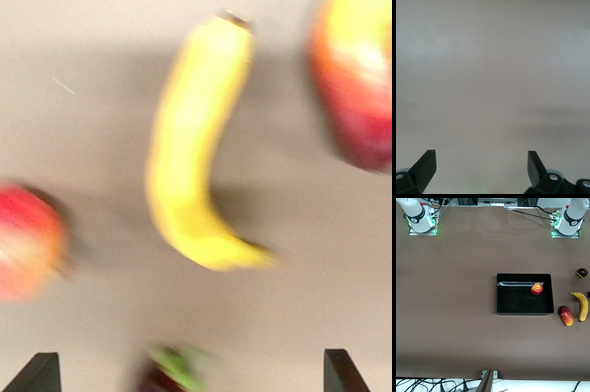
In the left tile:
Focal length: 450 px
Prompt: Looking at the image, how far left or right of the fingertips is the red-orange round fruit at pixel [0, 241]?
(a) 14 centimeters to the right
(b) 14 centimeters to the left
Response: (b)

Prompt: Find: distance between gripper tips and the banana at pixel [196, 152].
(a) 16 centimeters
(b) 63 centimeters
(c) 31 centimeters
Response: (a)

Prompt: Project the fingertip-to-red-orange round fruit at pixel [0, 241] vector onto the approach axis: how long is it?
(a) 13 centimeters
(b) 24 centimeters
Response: (a)

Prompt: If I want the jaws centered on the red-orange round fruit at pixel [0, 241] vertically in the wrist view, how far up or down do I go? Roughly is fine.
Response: 2 centimeters up

